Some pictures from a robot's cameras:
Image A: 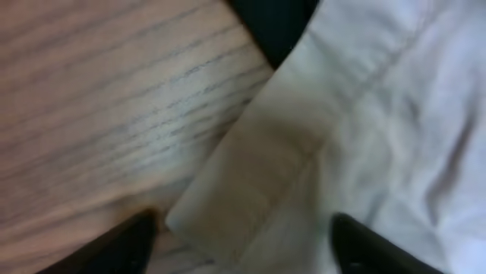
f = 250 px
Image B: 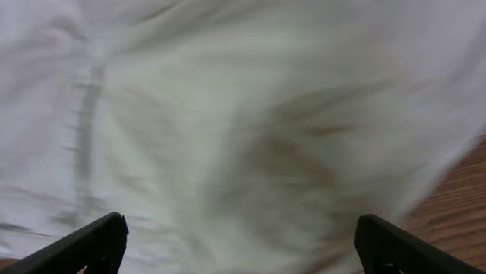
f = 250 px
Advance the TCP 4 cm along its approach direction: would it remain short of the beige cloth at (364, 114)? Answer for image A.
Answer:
no
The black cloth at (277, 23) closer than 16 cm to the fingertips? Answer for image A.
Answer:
yes
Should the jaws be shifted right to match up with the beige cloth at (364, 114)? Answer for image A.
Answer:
yes
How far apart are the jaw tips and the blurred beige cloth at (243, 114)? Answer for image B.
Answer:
roughly 13.3 cm
